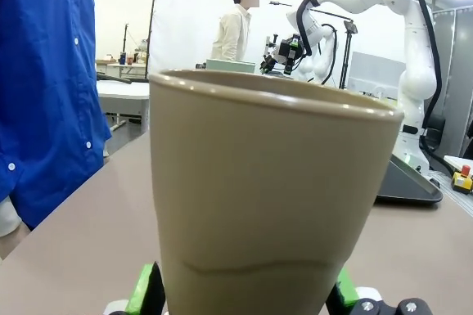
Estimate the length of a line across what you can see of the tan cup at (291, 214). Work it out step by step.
True span ≈ 6.4 cm
Opposite edges: (156, 214), (367, 214)
Apparent span = 367 - 156 = 211 px
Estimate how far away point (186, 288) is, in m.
0.09
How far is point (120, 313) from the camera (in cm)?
9.3
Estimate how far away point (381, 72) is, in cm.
222.2
